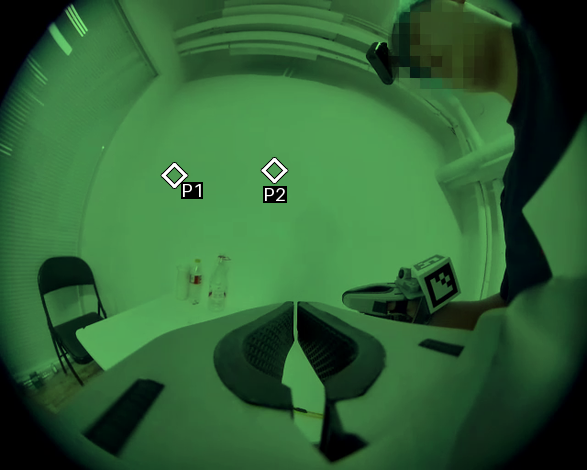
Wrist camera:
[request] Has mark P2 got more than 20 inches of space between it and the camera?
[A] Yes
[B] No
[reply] A
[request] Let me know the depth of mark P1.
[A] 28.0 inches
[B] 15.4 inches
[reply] A
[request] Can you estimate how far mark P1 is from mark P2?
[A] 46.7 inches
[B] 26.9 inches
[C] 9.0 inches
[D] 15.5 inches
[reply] B
